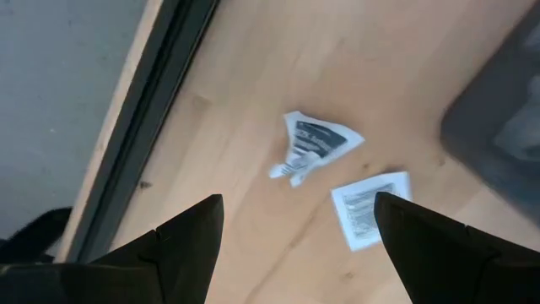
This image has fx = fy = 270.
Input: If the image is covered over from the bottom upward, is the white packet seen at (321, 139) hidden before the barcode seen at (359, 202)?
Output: No
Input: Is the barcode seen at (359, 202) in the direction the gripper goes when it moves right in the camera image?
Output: Yes
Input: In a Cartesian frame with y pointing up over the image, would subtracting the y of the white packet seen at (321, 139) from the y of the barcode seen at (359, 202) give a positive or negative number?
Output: Negative
